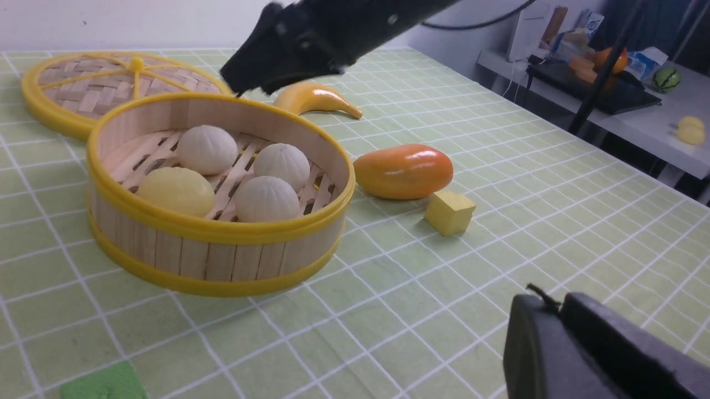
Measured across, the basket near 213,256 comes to 20.4 cm.
